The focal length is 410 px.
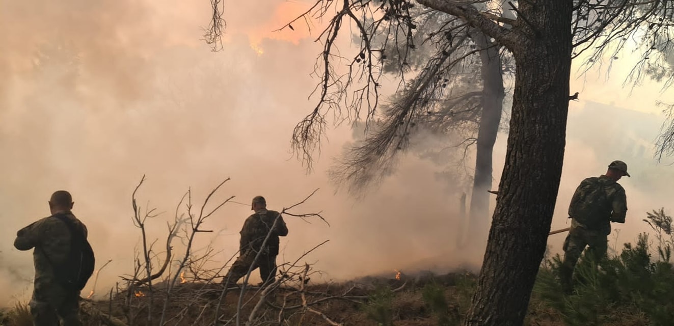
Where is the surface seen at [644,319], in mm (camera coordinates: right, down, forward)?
(2780, 1411, 3725)

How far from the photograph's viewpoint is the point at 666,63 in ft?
40.3

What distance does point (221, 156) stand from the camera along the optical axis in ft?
34.8

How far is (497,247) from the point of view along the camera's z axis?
290 cm

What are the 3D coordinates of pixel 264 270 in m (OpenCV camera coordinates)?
(-1.07, 1.58, 6.07)

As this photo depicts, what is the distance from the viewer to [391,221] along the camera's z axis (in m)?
11.5

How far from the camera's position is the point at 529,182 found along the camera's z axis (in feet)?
9.18

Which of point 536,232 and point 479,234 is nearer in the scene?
point 536,232

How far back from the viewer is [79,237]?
161 inches

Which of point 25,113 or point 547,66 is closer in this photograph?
point 547,66

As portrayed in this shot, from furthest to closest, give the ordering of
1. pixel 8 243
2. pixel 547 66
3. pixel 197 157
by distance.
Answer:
pixel 197 157 > pixel 8 243 > pixel 547 66

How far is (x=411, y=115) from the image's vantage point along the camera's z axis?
483 cm

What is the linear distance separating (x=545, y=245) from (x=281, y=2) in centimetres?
1057

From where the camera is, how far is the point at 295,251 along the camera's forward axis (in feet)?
32.4

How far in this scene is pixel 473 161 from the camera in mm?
12938

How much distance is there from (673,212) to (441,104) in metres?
12.3

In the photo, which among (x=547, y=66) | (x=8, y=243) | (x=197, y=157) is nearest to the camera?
(x=547, y=66)

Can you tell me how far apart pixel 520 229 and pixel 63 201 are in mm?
4192

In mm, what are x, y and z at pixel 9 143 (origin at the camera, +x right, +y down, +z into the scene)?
(-7021, -421, 8852)

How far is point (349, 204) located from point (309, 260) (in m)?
2.02

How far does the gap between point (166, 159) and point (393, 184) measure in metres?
6.12

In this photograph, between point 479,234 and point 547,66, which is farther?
point 479,234

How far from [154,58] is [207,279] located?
28.0 ft
